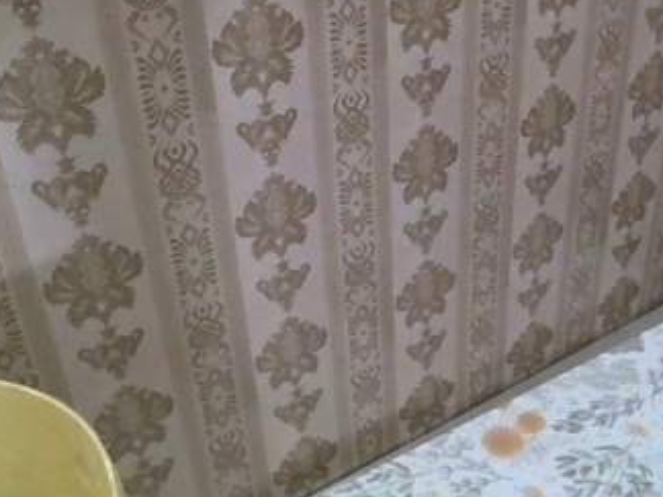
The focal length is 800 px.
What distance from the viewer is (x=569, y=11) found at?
2.212 feet

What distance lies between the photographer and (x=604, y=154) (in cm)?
79.0

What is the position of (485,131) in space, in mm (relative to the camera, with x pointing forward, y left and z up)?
(688, -135, 102)

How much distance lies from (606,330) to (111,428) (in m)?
0.594

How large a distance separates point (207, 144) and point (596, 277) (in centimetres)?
51.6

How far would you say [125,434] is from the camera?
0.630 metres

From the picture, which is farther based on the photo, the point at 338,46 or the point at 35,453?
the point at 338,46

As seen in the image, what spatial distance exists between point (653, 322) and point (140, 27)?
2.321 ft

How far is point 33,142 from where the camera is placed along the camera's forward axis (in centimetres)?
48.7

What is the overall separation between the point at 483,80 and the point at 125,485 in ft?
1.448

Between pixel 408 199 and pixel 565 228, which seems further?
pixel 565 228

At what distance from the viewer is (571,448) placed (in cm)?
77.9

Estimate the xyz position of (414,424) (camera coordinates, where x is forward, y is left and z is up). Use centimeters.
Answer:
(82.4, -8.5, -17.9)

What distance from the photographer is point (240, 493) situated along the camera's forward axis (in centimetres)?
73.2

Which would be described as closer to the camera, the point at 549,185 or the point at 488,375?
the point at 549,185

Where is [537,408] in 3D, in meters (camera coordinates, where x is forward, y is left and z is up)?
(0.829, -0.214, -0.165)

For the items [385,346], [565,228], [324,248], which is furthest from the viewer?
[565,228]

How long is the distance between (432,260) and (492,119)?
0.138 m

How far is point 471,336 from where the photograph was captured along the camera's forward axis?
0.810 m

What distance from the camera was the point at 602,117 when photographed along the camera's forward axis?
76.3 centimetres

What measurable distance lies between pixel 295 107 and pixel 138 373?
0.762 ft

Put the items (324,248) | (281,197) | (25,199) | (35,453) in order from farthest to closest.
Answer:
(324,248) → (281,197) → (25,199) → (35,453)

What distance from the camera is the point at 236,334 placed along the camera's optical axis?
643 mm
